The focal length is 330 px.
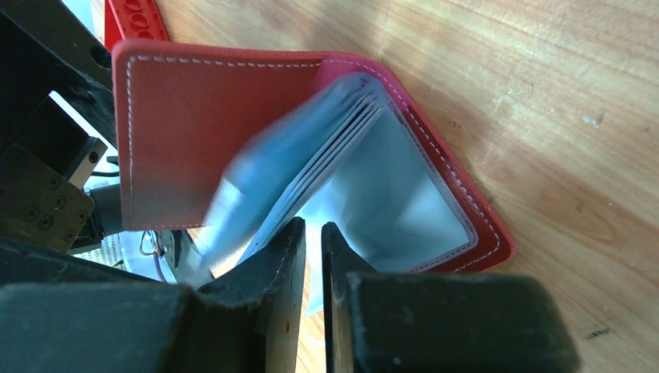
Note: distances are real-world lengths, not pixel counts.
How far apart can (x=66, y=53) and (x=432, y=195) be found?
14.1cm

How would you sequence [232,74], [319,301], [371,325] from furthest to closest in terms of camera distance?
1. [319,301]
2. [232,74]
3. [371,325]

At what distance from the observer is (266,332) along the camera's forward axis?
0.209ft

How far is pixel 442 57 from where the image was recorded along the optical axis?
4.09 inches

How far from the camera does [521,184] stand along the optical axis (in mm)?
95

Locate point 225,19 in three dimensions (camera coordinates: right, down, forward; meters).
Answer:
(-0.060, -0.098, 0.198)

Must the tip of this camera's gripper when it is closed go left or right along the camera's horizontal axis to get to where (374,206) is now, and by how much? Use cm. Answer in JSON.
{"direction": "right", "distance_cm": 2.5}

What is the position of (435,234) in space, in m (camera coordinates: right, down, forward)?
(0.038, 0.017, 0.117)

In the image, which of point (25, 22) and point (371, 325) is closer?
point (371, 325)

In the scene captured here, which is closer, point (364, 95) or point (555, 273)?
point (555, 273)

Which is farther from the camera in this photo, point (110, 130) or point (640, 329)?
point (110, 130)

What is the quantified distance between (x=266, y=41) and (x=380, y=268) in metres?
0.12

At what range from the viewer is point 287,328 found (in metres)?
0.09

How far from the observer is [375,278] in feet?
0.11

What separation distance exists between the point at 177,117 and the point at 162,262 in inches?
17.25

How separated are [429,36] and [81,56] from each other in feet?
0.41

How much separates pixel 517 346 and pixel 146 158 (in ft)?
0.40

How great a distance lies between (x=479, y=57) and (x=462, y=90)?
0.41 inches

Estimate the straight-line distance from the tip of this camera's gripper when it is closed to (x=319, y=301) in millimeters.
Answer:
59

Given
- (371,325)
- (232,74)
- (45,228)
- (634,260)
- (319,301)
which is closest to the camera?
(371,325)

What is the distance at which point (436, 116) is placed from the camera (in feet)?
0.36

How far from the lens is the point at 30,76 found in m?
0.12

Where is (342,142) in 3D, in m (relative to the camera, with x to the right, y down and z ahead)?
(0.006, -0.015, 0.118)

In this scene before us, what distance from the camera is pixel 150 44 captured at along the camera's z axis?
9.1cm

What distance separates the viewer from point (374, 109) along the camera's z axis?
0.12 m

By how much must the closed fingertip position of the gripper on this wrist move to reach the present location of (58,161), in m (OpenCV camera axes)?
(-0.121, -0.029, 0.007)

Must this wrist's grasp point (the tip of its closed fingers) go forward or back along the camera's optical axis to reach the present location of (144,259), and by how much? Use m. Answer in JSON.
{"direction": "forward", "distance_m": 0.481}
